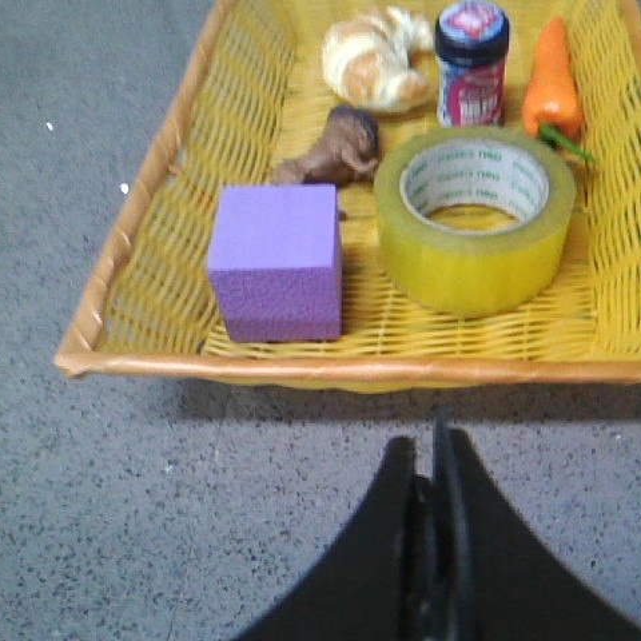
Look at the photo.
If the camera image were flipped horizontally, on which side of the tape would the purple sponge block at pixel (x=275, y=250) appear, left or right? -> Right
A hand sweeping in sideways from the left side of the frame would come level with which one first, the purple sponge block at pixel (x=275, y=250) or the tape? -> The purple sponge block
